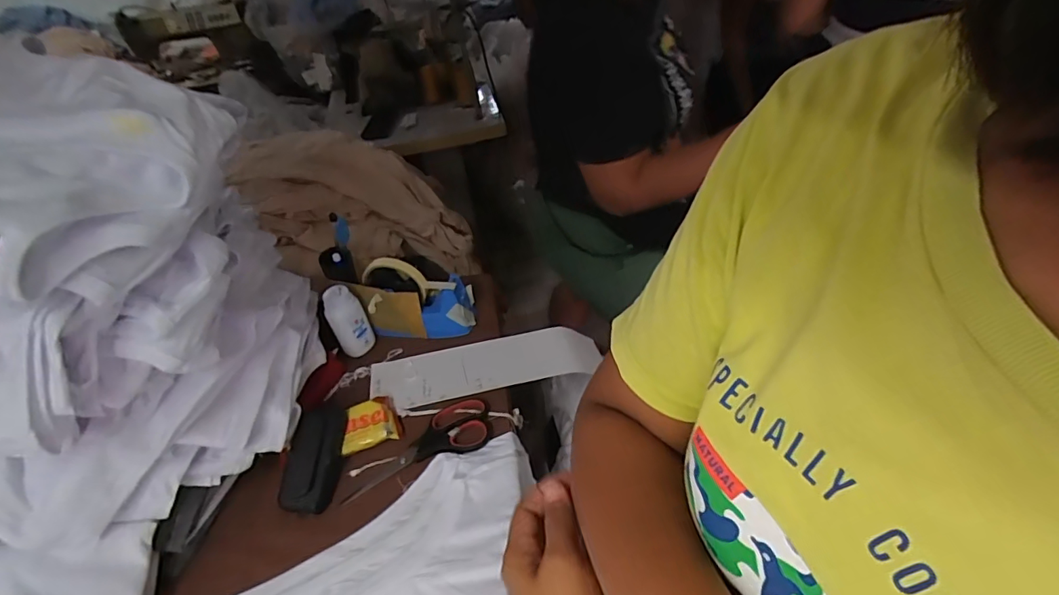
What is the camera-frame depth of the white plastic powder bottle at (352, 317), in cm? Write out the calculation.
Edges: (330, 286), (365, 354)
True size across the line of sight ≈ 9.8 cm
Size in pixels = √((365 − 330)² + (354 − 286)²) = 76 px
Focal length ≈ 490 px
Distance from the camera = focal length × true size ÷ size in pixels = 490 × 9.8 ÷ 76 = 63.2 cm
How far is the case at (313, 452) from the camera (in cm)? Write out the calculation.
Edges: (330, 404), (300, 514)
True size across the line of sight ≈ 12.1 cm
Size in pixels = √((330 − 300)² + (514 − 404)²) = 114 px
Distance from the camera = focal length × true size ÷ size in pixels = 490 × 12.1 ÷ 114 = 52.0 cm
